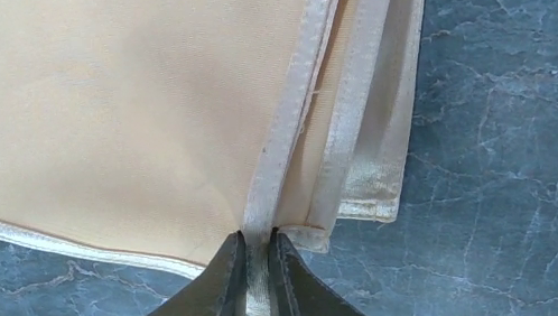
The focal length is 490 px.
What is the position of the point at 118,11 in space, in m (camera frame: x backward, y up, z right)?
(-0.168, 0.050, -0.056)

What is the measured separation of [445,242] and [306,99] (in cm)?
6.7

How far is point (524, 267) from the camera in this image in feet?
0.518

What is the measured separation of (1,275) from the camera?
229mm

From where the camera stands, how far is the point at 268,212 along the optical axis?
152mm

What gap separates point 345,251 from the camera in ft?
0.571

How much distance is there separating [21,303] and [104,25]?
0.149 metres

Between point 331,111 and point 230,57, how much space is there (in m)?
0.039

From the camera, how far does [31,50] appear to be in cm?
18.2

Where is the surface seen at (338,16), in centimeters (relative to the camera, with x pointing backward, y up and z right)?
(-14.5, 4.1, 1.7)

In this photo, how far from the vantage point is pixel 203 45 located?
0.534ft

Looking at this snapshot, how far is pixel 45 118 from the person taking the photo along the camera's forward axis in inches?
7.42

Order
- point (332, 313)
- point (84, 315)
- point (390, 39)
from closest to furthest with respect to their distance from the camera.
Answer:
point (332, 313), point (390, 39), point (84, 315)

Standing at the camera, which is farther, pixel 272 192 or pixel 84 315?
pixel 84 315

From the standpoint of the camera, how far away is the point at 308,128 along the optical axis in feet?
0.506

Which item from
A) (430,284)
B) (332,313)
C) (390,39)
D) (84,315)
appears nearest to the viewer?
(332,313)

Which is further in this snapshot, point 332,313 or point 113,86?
point 113,86

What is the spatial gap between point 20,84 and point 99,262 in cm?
8.1

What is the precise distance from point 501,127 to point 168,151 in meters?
0.111

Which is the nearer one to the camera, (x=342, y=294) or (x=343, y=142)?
(x=343, y=142)

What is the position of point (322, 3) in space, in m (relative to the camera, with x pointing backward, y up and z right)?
(-0.147, 0.045, 0.013)

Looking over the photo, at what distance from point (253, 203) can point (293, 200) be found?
1.3 cm

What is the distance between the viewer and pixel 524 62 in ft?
0.465
